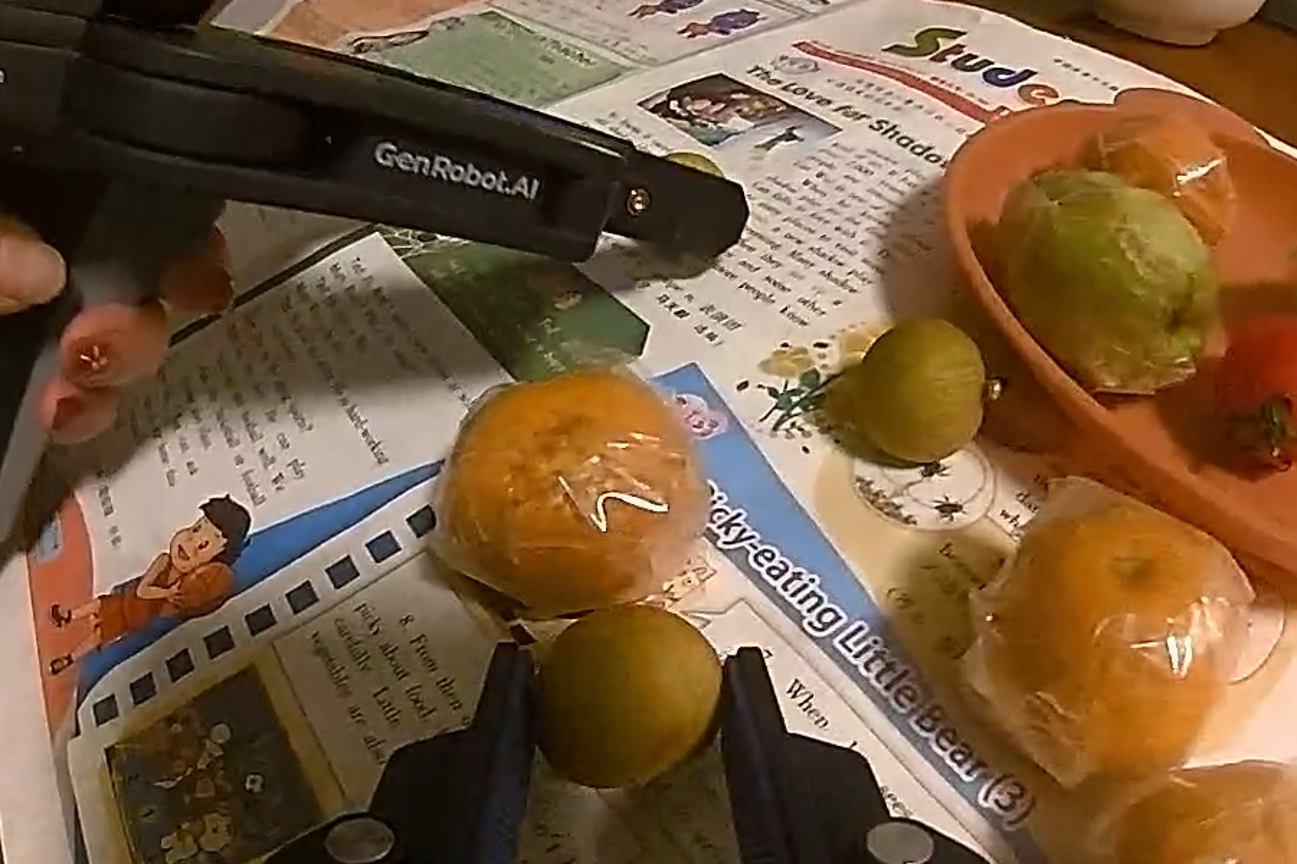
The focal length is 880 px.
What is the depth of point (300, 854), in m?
0.07
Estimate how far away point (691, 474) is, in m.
0.14
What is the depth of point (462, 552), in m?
0.14
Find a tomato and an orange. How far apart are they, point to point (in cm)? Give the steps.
Tomato: at (1280, 382), depth ≈ 13.2 cm
Orange: at (576, 491), depth ≈ 13.2 cm
Difference in the image plane ≈ 13.1 cm
Depth difference = 13.2 − 13.2 = 0.0 cm
Total distance = √(difference in the image plane² + depth difference²) = √(13.1² + 0.0²) = 13.1 cm
